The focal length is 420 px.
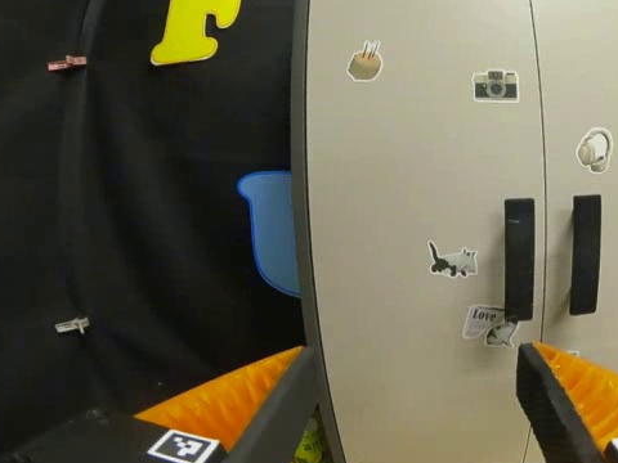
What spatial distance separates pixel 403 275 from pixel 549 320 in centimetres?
18.1

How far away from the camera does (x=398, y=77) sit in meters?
0.402

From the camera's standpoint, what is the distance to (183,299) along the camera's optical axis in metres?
0.991

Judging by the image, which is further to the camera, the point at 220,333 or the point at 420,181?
the point at 220,333

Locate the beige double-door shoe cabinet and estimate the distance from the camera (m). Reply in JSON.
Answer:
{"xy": [416, 12], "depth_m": 0.382}

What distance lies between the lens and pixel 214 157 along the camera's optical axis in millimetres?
900

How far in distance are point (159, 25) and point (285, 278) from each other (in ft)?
2.398

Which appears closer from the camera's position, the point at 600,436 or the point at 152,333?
the point at 600,436

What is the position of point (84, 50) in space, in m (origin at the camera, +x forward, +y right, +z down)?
(0.836, -0.598, -0.449)

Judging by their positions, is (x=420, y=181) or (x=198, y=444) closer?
(x=198, y=444)

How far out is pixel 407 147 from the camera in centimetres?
41.5

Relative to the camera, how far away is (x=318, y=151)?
17.31 inches

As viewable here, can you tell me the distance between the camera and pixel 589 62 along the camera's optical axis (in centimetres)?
33.9

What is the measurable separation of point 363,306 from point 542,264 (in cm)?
20.6

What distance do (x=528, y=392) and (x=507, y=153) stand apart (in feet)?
1.091

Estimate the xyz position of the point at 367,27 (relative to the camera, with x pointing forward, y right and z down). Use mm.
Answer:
(399, 53, -248)

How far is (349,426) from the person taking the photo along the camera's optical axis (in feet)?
1.724

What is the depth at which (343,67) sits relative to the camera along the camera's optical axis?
1.360ft
